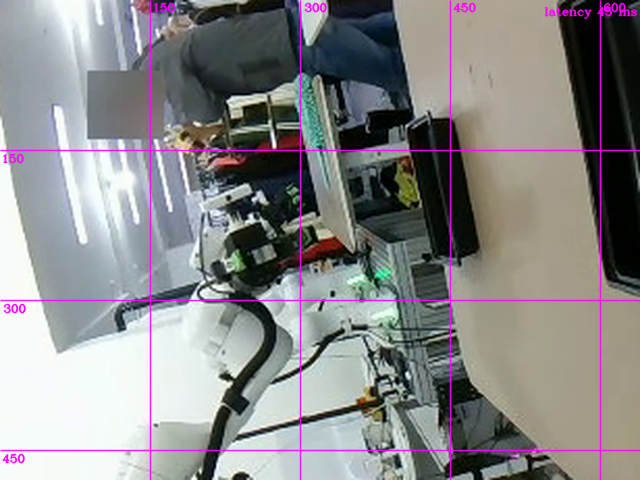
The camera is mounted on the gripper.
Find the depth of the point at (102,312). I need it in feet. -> 17.2 ft
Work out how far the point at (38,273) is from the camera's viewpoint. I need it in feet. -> 13.9 ft
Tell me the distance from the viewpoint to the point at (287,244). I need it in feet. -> 3.5 ft
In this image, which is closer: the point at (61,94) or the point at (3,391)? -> The point at (3,391)
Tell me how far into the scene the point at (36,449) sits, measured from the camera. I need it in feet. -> 14.1 ft
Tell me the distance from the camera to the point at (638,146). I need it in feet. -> 1.4 ft
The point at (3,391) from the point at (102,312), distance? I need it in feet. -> 3.8 ft
